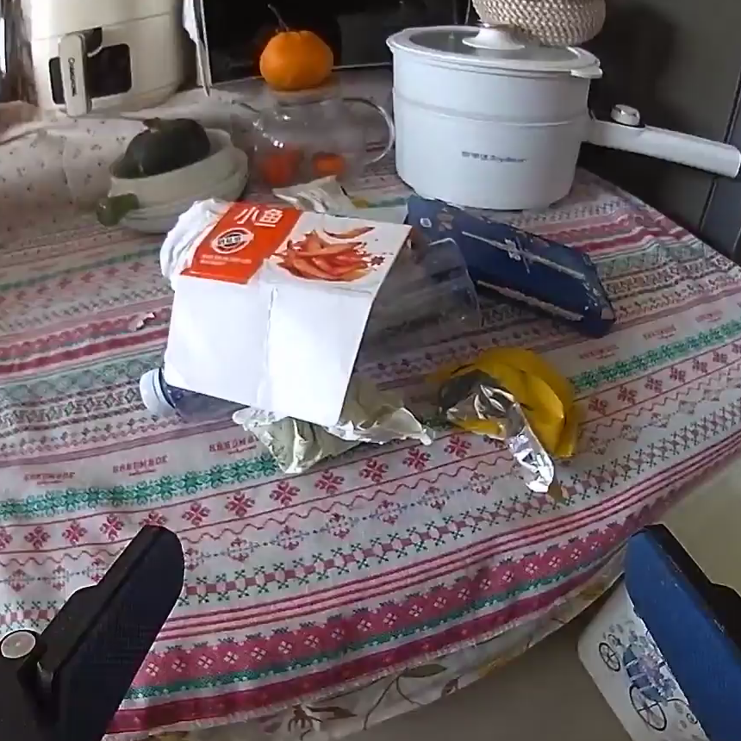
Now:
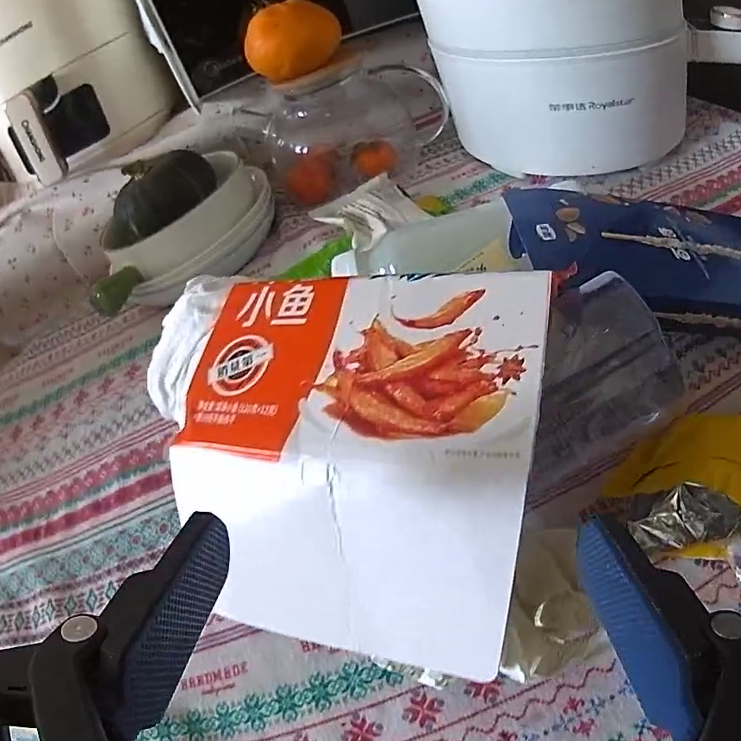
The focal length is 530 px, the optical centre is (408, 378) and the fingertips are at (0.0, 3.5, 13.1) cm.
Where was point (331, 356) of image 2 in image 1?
[285, 242]
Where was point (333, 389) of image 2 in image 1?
[284, 256]
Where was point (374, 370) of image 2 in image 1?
[307, 251]
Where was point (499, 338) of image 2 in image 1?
[375, 248]
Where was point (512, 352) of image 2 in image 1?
[379, 254]
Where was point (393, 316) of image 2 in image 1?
[323, 230]
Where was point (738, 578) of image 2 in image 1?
[511, 450]
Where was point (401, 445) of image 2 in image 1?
[314, 282]
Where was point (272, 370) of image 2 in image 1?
[250, 245]
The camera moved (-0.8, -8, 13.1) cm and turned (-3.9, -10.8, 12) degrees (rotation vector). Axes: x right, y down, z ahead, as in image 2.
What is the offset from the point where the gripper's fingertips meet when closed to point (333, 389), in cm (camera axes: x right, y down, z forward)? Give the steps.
In image 1: (284, 256)
Lens distortion: small
With the camera's turn undone = (284, 256) rotated by (3.9, 10.8, -12) degrees = (358, 240)
Shift in y = 240 − 389 = -149 px
Pixels from centre = 240 − 378 = -138 px
Depth = (focal length × move down − pixels from centre × move ahead) ÷ shift = (530 × (-8) − (-138) × 13.1) ÷ (-149) = (-4240 − (-1807.8)) ÷ (-149) = -2432.2 ÷ (-149) = 16.3 cm
Right of the camera = (x − centre x) × depth ÷ focal length = (333 − 408) × 16.3 ÷ 530 = -2.3 cm
Down from the camera = (y − centre y) × depth ÷ focal length = (389 − 378) × 16.3 ÷ 530 = 0.3 cm
Offset = (right, down, depth) − fingertips = (-2.3, 0.3, 16.3) − (0.0, 3.5, 13.1) = (-2.3, -3.2, 3.2) cm
Between the fingers? no
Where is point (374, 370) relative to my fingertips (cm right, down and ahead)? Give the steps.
In image 1: (307, 251)
Lens distortion: small
With the camera's turn undone = (307, 251) rotated by (3.9, 10.8, -12) degrees = (379, 229)
Shift in y = 229 − 370 = -141 px
Pixels from centre = 229 − 378 = -149 px
Depth = (focal length × move down − pixels from centre × move ahead) ÷ shift = (530 × (-8) − (-149) × 13.1) ÷ (-141) = (-4240 − (-1951.9)) ÷ (-141) = -2288.1 ÷ (-141) = 16.2 cm
Right of the camera = (x − centre x) × depth ÷ focal length = (374 − 408) × 16.2 ÷ 530 = -1.0 cm
Down from the camera = (y − centre y) × depth ÷ focal length = (370 − 378) × 16.2 ÷ 530 = -0.2 cm
Offset = (right, down, depth) − fingertips = (-1.0, -0.2, 16.2) − (0.0, 3.5, 13.1) = (-1.0, -3.7, 3.1) cm
Between the fingers? no
